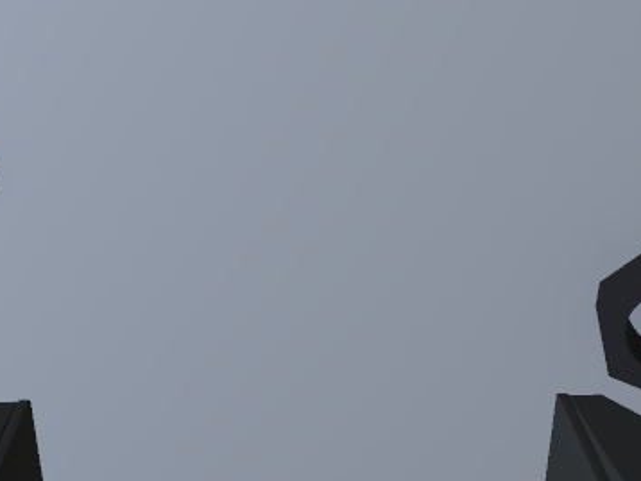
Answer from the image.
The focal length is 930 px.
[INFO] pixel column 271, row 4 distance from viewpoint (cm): 14.8
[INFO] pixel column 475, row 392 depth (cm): 15.7
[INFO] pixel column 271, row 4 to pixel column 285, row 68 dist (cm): 1.0
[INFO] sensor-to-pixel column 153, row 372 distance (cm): 17.8
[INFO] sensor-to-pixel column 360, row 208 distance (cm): 15.3
